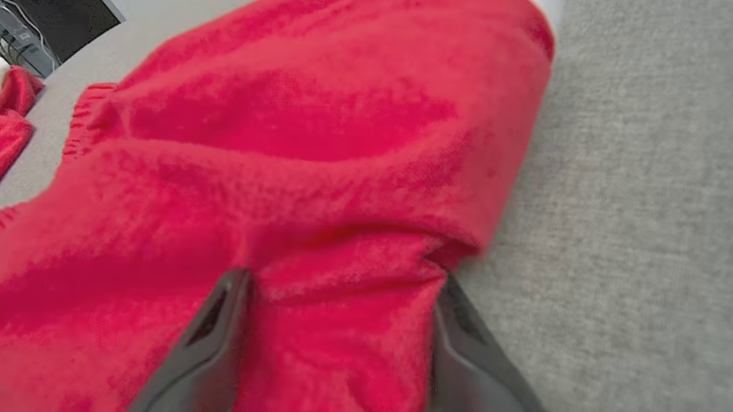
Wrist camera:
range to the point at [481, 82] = 8.6 centimeters
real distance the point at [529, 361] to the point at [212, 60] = 9.2 centimeters
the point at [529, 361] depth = 8.8 centimeters
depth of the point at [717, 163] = 9.9 centimeters
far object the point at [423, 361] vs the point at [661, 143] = the point at [661, 143]
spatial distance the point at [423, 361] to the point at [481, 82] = 5.2 centimeters
